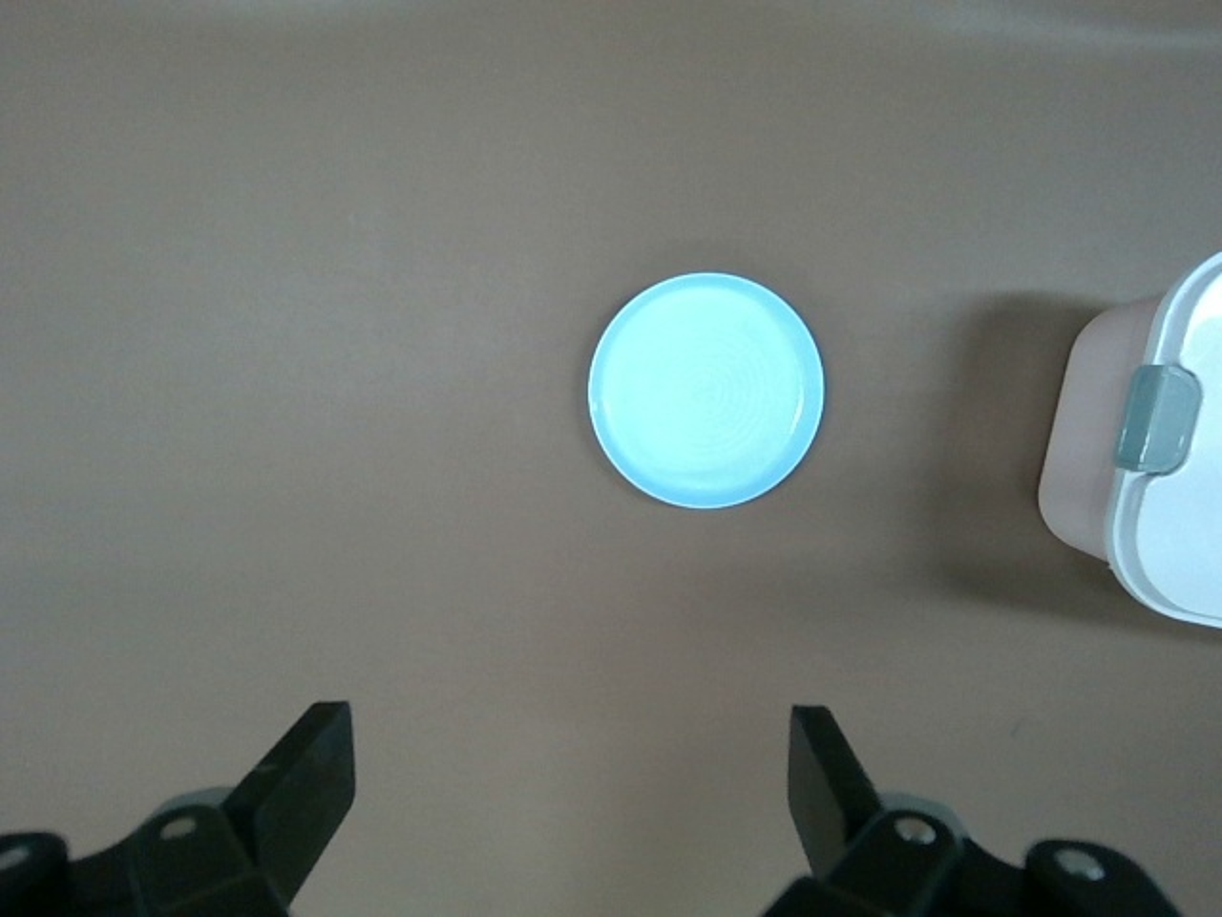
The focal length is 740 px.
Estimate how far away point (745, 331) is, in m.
0.59
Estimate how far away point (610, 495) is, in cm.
61.5
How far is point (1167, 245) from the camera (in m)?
0.59
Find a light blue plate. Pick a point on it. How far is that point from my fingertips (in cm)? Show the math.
Where the fingertips would meet: at (570, 746), depth ≈ 16.4 cm
Light blue plate: at (707, 388), depth ≈ 59.9 cm
Ahead = object depth - fingertip depth = 59.9 - 16.4 = 43.5 cm
Right of the fingertips ≈ 8.3 cm
Down from the fingertips ≈ -12.5 cm
Straight-line distance = √(ahead² + right² + down²) = √(43.5² + 8.3² + (-12.5)²) = 46.0 cm
